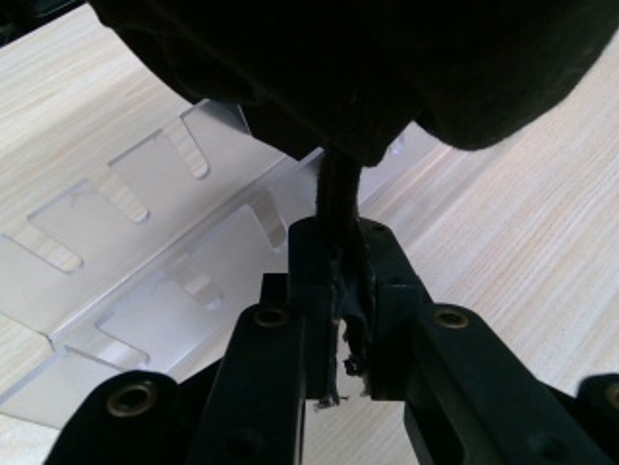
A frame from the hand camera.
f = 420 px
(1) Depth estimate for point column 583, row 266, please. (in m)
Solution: ~0.202 metres.
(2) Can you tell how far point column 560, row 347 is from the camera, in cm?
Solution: ~18.3 centimetres.
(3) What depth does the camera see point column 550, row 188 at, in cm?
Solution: ~22.8 centimetres.
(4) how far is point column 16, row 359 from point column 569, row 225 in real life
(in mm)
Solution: ~289 millimetres.
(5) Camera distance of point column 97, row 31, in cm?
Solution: ~37.2 centimetres.
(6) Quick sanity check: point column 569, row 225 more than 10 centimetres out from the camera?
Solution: Yes.
